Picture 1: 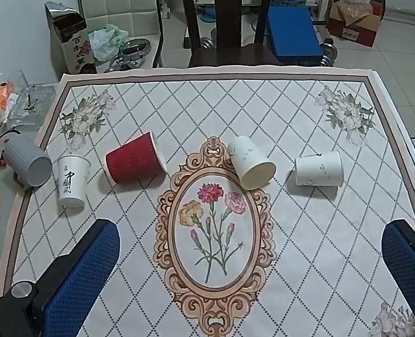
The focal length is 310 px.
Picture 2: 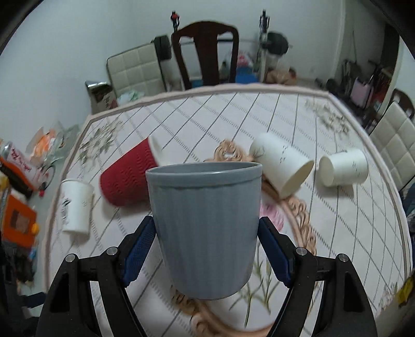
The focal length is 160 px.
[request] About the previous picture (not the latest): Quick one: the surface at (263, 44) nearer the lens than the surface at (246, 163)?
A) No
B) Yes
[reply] A) No
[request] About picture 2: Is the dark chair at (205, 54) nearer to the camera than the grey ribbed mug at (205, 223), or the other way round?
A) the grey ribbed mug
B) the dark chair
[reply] A) the grey ribbed mug
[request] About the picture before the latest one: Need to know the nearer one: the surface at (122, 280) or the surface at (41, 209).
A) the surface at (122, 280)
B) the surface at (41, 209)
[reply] A) the surface at (122, 280)
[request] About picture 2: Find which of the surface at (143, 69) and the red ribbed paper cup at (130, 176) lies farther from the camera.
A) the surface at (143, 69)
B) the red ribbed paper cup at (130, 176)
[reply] A) the surface at (143, 69)
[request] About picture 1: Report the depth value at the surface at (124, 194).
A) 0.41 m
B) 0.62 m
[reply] B) 0.62 m
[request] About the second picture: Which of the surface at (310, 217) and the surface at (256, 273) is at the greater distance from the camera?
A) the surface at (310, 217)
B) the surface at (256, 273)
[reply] A) the surface at (310, 217)
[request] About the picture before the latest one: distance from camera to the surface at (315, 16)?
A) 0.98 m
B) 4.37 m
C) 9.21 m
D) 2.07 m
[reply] D) 2.07 m
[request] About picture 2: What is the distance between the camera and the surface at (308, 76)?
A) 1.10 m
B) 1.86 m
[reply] B) 1.86 m
